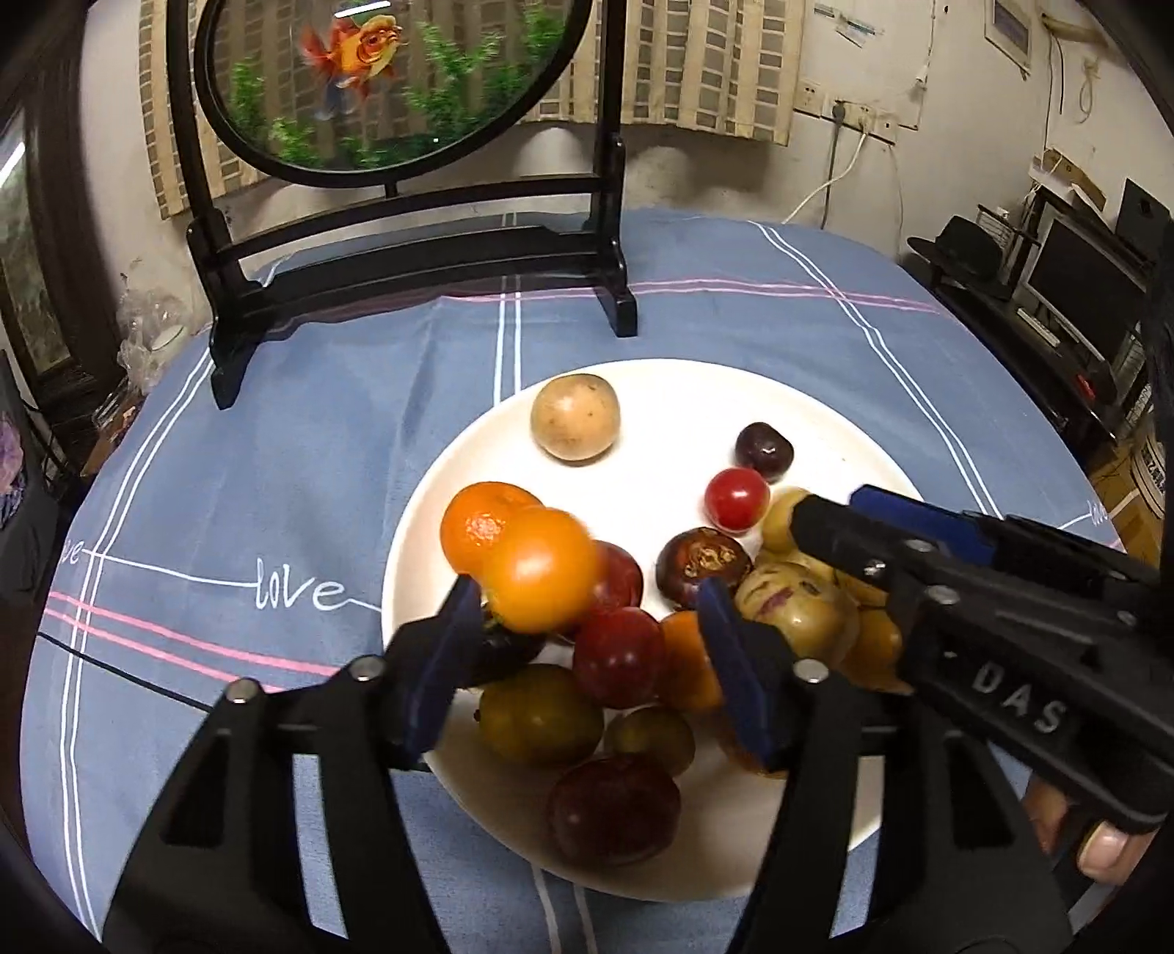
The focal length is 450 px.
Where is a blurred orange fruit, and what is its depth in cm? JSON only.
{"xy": [539, 568], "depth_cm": 12.8}
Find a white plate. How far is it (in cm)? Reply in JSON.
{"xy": [660, 382], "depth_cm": 24.6}
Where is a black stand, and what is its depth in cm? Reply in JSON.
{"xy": [411, 243], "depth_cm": 31.4}
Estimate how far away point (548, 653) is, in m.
0.147
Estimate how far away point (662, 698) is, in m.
0.137
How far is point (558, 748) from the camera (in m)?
0.122
